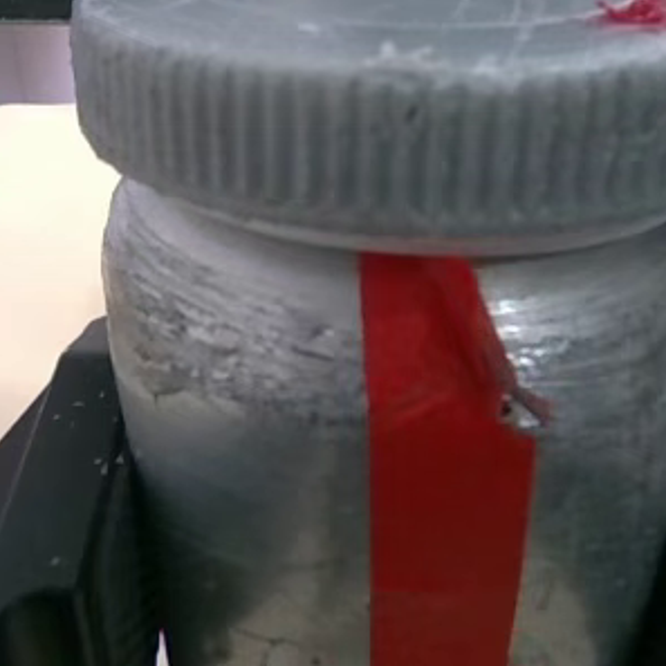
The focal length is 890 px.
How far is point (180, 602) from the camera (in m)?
0.069
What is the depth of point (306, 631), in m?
0.062
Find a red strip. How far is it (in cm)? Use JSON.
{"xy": [449, 469], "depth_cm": 5.6}
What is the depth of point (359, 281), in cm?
5.5
